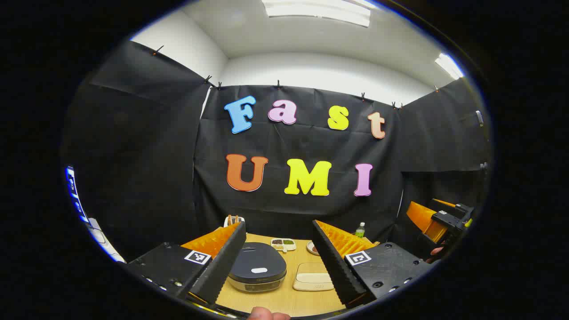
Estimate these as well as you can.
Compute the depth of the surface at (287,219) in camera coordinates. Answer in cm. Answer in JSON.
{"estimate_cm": 93.0}
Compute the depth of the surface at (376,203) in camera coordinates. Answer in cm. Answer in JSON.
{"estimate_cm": 84.8}
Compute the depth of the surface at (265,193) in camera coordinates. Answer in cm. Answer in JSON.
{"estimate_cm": 95.0}
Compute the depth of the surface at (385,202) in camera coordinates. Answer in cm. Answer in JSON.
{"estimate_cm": 82.1}
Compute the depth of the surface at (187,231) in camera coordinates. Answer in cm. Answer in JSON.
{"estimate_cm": 76.4}
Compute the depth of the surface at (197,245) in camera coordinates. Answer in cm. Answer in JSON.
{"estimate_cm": 7.5}
